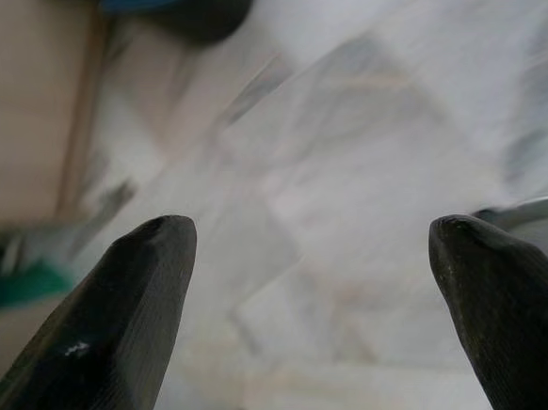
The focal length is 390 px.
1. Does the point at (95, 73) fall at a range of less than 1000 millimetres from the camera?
Yes
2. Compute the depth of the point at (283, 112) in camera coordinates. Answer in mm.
I'd estimate 729 millimetres.
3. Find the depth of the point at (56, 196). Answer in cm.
84.9 centimetres, roughly.
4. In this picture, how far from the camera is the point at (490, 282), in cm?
Its depth is about 7.1 centimetres.
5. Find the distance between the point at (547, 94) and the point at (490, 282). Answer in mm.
approx 618 millimetres
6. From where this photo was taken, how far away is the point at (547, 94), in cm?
54.2 centimetres, roughly.
